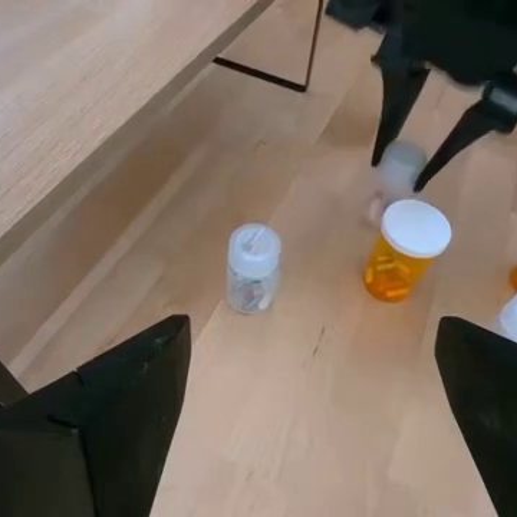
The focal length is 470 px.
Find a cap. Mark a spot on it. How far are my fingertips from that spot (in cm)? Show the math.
Where the fingertips would meet: at (312, 344), depth ≈ 11.0 cm
Cap: at (414, 223), depth ≈ 30.9 cm
Ahead = object depth - fingertip depth = 30.9 - 11.0 = 19.9 cm
Right of the fingertips ≈ 8.6 cm
Down from the fingertips ≈ -4.6 cm
Straight-line distance = √(ahead² + right² + down²) = √(19.9² + 8.6² + (-4.6)²) = 22.2 cm
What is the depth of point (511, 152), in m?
0.480
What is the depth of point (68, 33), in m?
0.249
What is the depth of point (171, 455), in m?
0.271
